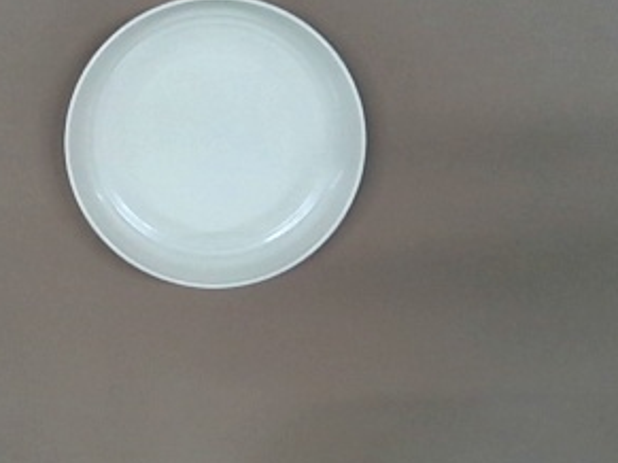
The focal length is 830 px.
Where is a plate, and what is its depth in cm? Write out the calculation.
Location: (215, 119)
Edge pixels: (66, 142), (364, 142)
Size in pixels = 364 - 66 = 298 px
Physical size ≈ 19.7 cm
Distance from the camera = focal length * physical size / size in pixels = 830 * 19.7 / 298 = 54.9 cm
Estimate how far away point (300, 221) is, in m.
0.571
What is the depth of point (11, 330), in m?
0.610
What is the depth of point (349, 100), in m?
0.537
